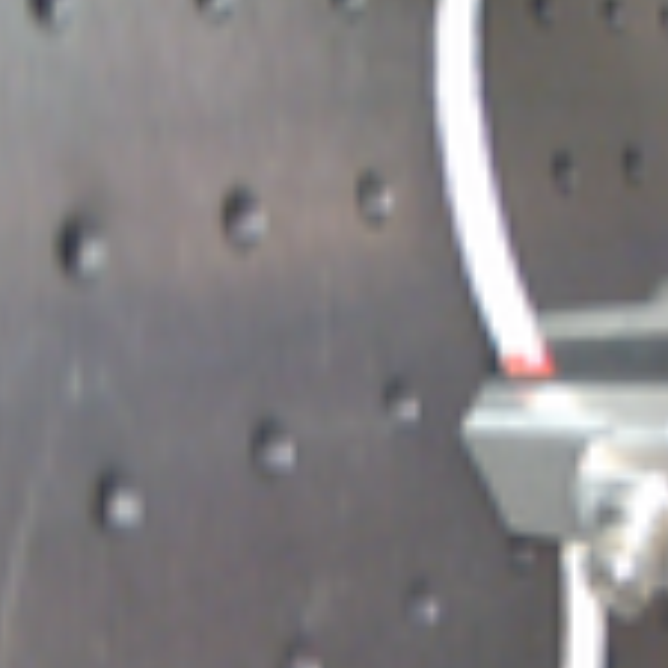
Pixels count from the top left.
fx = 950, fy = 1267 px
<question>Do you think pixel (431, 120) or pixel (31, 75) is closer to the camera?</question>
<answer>pixel (31, 75)</answer>
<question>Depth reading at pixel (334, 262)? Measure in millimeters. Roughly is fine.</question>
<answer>138mm</answer>
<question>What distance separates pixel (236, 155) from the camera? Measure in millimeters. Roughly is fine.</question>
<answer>128mm</answer>
